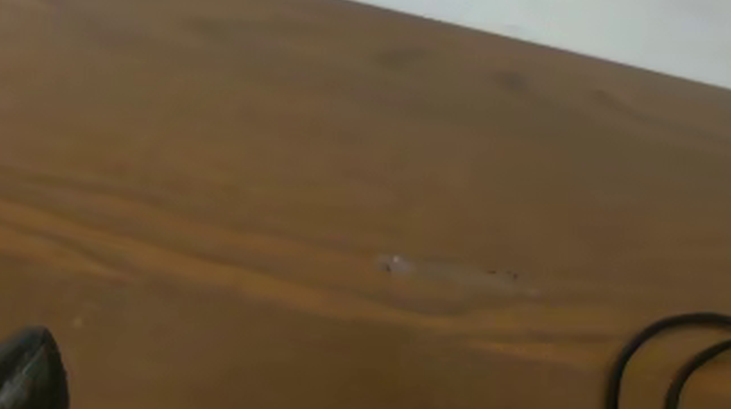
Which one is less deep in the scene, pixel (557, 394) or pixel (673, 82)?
pixel (557, 394)
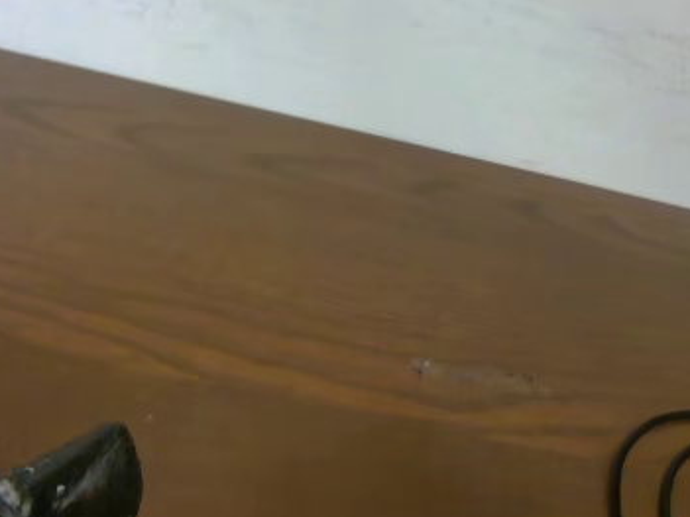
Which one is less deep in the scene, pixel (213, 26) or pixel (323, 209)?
pixel (323, 209)
